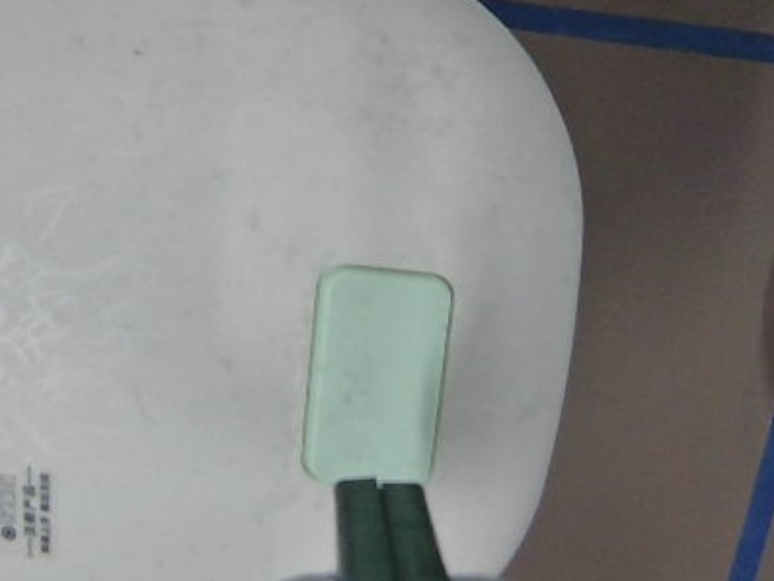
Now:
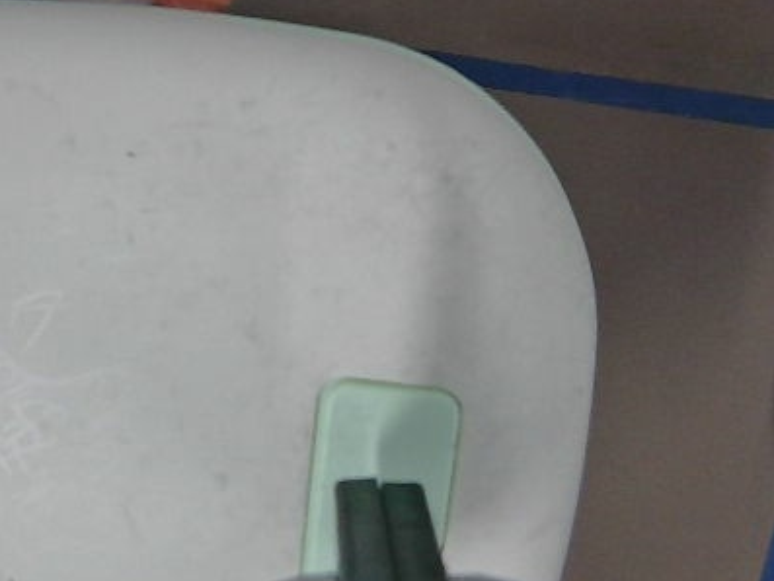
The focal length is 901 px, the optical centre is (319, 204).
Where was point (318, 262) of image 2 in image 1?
[317, 153]
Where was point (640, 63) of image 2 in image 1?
out of view
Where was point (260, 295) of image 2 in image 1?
[261, 186]
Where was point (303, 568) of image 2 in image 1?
[305, 448]
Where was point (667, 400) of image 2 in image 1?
[658, 330]
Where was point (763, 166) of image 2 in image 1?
[751, 99]
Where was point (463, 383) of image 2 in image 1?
[454, 268]
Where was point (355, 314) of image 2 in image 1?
[352, 203]
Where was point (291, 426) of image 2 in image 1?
[292, 311]
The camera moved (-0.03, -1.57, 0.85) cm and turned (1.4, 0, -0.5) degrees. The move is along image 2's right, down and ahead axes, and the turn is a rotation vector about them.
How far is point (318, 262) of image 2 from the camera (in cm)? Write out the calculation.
Same point in image 1: (317, 153)
Lens distortion: small
With the camera's turn undone = (317, 153) rotated by (-1.4, 0, 0.5) degrees = (317, 175)
Disparity in y = 175 − 262 = -87 px
Pixels from centre = 175 − 204 = -29 px
Depth = (focal length × move down − pixels from centre × move ahead) / disparity = (901 × (-1.57) − (-29) × 0.85) / (-87) = (-1414.57 − (-24.65)) / (-87) = -1389.92 / (-87) = 16.0 cm
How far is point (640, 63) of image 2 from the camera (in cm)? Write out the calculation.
Same point in image 1: out of view, so can't triangulate
Depth ≈ 32.0 cm
